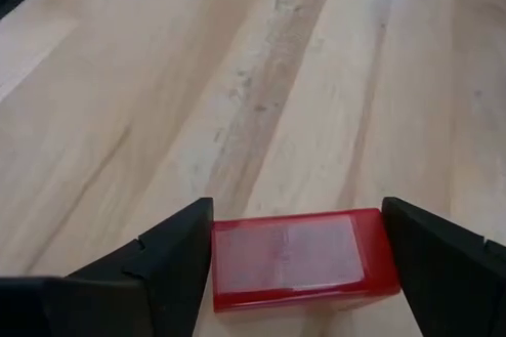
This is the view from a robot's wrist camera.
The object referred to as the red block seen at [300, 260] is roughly 5 centimeters long.
